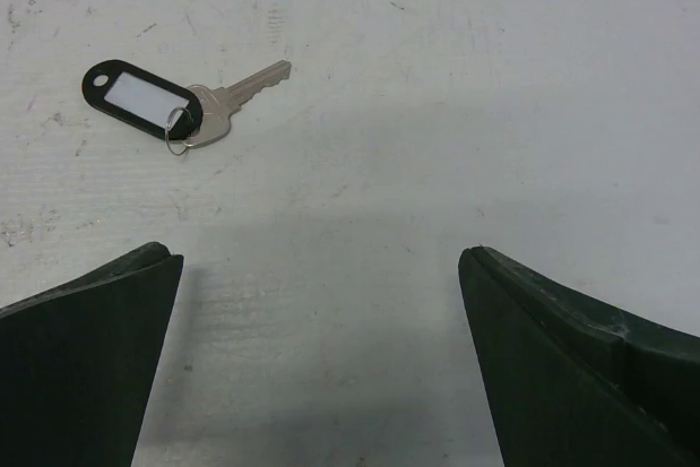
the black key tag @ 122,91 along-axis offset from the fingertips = 6.9 cm.
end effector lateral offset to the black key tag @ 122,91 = Left: 7.5 cm.
